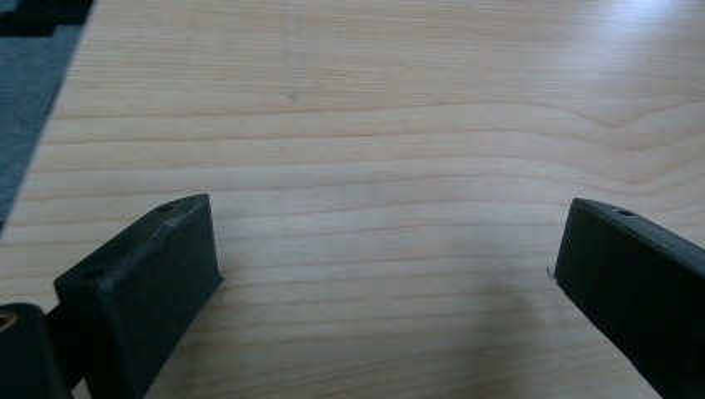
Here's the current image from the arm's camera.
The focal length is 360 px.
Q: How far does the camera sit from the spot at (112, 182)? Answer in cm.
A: About 11 centimetres.
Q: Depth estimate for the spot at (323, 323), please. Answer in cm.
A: It's about 10 centimetres away.
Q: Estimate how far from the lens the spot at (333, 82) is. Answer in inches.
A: Roughly 5 inches from the viewpoint.
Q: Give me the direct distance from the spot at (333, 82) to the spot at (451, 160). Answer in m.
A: Close to 0.05 metres.
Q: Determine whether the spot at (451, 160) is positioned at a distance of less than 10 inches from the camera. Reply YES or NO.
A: YES
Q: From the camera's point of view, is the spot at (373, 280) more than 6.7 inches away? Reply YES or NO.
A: NO
